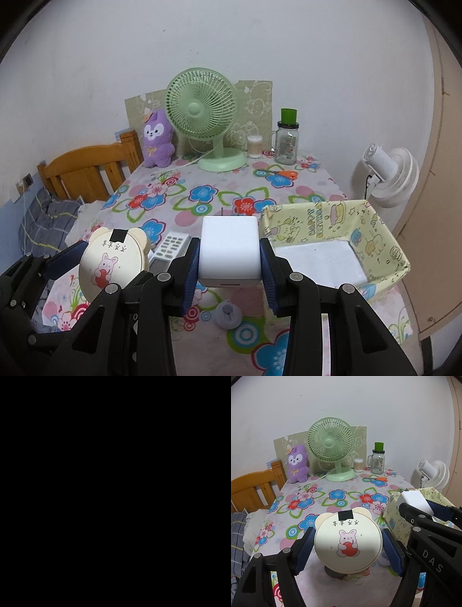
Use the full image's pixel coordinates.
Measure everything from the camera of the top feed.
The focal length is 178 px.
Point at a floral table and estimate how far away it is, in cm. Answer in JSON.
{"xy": [202, 342], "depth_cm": 18.0}
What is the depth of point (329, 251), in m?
0.273
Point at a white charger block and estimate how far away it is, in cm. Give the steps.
Position in the image: (229, 249)
Edge pixels: (199, 252), (260, 252)
Size in the image = 260 − 199 = 61 px
Actual size ≈ 3.7 cm
Depth = focal length × actual size / size in the image = 178 × 3.7 / 61 = 10.8 cm
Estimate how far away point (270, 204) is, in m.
0.410
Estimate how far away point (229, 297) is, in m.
0.237
